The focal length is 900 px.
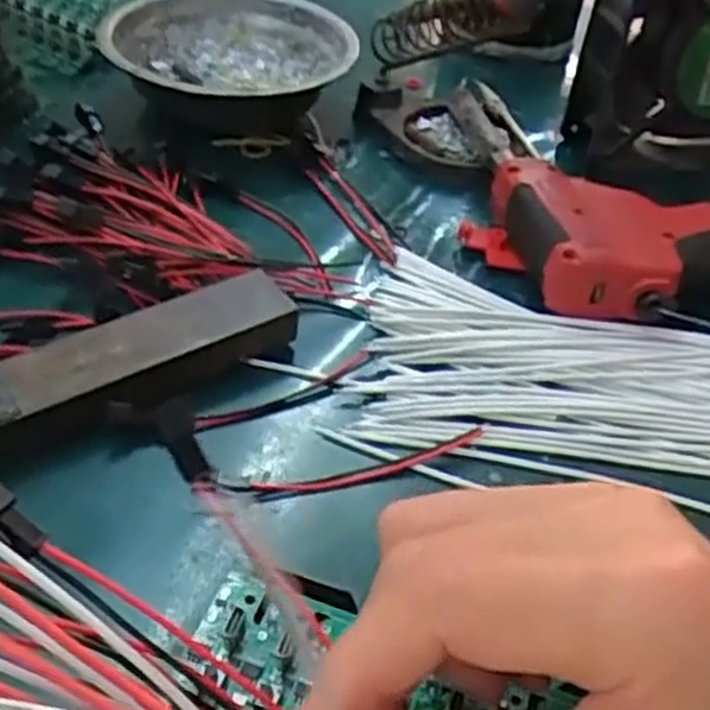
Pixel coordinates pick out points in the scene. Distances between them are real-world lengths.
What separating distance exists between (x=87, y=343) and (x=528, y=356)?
0.529ft

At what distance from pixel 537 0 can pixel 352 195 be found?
117 millimetres

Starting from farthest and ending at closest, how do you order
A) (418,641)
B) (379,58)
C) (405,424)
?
1. (379,58)
2. (405,424)
3. (418,641)

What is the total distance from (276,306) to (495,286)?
0.100 m

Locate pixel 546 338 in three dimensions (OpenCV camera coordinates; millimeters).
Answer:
(74, -6, 350)

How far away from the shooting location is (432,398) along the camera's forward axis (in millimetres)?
324

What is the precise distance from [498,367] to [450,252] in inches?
3.30

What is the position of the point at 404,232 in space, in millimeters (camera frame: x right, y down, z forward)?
(22, -56, 413)

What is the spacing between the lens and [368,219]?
0.414 meters

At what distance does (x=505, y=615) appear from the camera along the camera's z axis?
15.6cm

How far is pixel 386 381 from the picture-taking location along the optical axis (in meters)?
0.330

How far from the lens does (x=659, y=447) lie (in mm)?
319

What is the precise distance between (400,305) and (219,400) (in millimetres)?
85

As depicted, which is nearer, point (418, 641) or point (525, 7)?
point (418, 641)

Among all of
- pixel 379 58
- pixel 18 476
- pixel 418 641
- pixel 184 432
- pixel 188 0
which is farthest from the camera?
pixel 188 0

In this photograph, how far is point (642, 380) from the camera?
339 mm

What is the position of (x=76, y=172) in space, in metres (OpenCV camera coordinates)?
(-0.121, -0.079, 0.390)

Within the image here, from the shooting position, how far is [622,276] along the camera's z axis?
349 millimetres

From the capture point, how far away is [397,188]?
17.57 inches

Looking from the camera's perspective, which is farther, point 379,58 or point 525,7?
point 379,58

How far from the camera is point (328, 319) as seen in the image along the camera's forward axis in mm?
357

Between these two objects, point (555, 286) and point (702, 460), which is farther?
point (555, 286)

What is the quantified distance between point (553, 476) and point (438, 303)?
89mm
